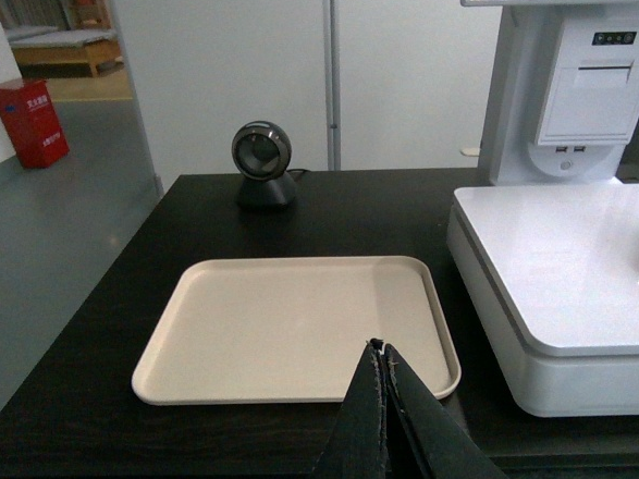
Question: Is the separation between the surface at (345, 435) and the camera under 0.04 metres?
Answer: No.

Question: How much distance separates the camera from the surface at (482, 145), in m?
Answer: Roughly 0.656 metres.

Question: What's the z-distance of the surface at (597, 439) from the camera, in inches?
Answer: Close to 13.2 inches.

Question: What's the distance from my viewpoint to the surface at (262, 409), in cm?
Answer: The surface at (262, 409) sits about 38.6 centimetres away.

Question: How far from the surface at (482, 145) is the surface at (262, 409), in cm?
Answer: Roughly 49.8 centimetres.

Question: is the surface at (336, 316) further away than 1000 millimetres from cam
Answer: No.

